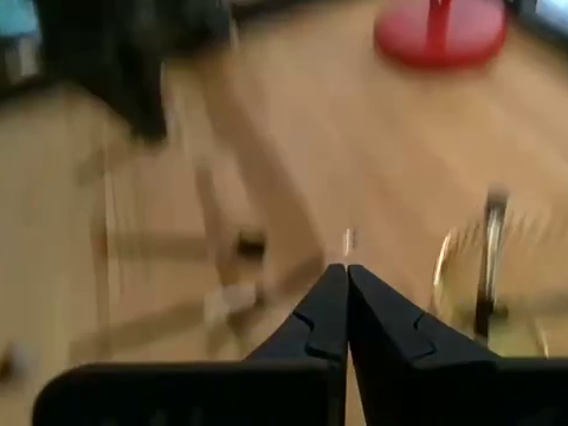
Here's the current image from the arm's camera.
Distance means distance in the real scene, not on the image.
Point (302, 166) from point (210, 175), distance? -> ~0.089 meters
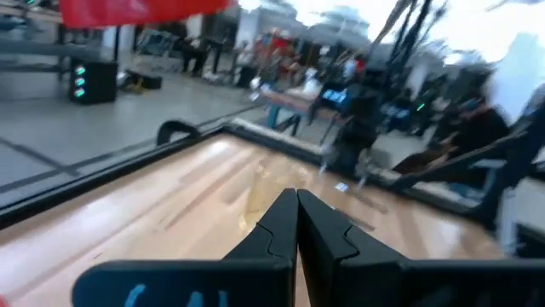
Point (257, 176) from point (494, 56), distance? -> ~3.998 meters
